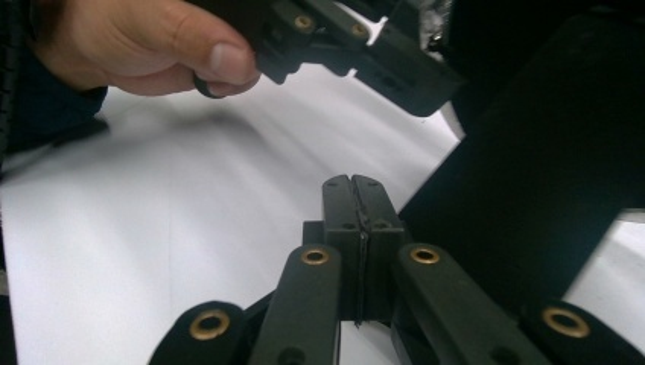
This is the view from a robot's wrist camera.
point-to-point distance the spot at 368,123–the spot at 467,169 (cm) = 12.6
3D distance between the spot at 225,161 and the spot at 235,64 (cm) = 9.5
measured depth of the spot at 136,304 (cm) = 14.9
